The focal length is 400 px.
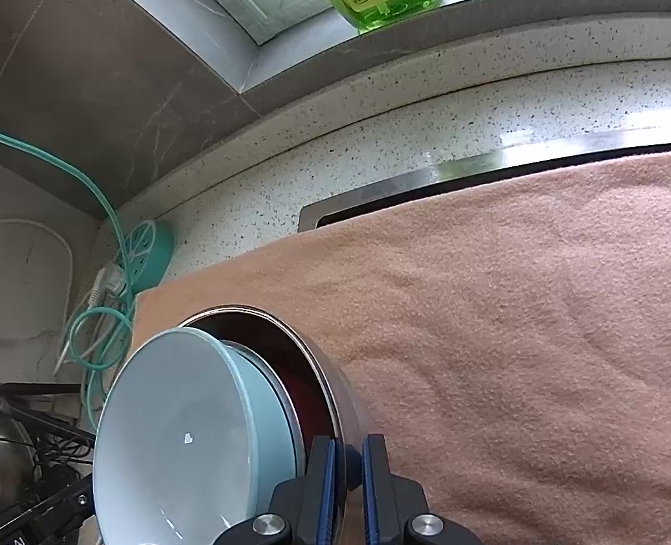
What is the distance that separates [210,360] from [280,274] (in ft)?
0.491

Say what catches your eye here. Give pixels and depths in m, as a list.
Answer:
- blue bowl (190, 444): 0.152 m
- towel (604, 347): 0.157 m

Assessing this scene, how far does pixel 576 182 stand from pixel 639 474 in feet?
0.539

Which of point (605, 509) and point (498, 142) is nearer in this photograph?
point (605, 509)

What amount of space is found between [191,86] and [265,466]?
1.268ft

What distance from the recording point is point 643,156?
0.184 meters

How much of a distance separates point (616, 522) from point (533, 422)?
0.065 metres

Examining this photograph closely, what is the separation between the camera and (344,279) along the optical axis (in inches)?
10.35

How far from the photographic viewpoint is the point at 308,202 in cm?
37.5

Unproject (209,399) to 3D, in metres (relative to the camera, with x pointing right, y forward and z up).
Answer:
(-0.053, 0.155, -0.051)

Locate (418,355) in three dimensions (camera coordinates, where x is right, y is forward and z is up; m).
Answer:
(0.045, 0.210, -0.044)

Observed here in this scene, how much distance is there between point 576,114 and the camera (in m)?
0.266

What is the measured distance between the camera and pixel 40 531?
0.343ft

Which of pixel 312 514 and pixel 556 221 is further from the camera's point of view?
pixel 556 221

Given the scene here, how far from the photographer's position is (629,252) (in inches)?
6.73

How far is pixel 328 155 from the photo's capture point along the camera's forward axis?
0.393 m

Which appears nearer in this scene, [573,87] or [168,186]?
[573,87]

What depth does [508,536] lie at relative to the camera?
141 millimetres
